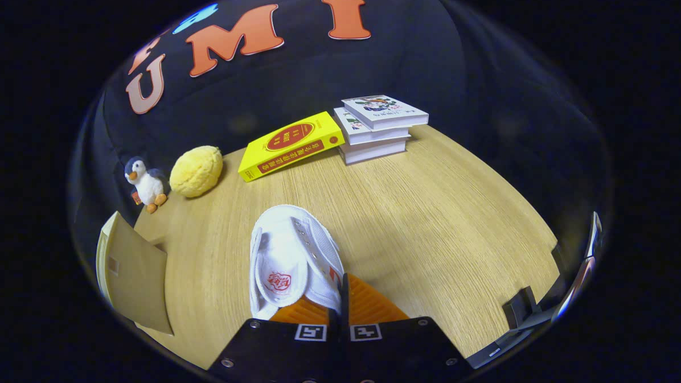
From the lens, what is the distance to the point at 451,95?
0.58 metres

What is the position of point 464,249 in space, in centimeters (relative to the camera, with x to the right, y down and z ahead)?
(17.9, 9.3, 21.4)

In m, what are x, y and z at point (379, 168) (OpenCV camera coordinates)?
(0.079, -0.053, 0.370)

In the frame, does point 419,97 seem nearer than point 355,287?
No

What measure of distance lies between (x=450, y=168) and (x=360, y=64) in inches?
19.73

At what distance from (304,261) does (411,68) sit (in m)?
0.77

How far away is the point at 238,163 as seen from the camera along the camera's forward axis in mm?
472

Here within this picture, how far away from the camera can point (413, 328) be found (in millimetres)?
58

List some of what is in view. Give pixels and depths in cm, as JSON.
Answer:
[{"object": "leaning yellow hardcover book", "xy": [290, 145], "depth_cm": 39.1}]

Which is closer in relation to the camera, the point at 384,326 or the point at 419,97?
the point at 384,326

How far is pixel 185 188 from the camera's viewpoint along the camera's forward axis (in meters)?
0.36

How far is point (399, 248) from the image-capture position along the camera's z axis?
237mm

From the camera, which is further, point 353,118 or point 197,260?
point 353,118

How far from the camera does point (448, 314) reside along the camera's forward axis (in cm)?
15.2

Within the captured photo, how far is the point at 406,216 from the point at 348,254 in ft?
0.36

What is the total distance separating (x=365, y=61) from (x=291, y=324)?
0.74m

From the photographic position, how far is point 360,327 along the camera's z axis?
6.4 centimetres

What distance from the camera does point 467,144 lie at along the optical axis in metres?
0.76
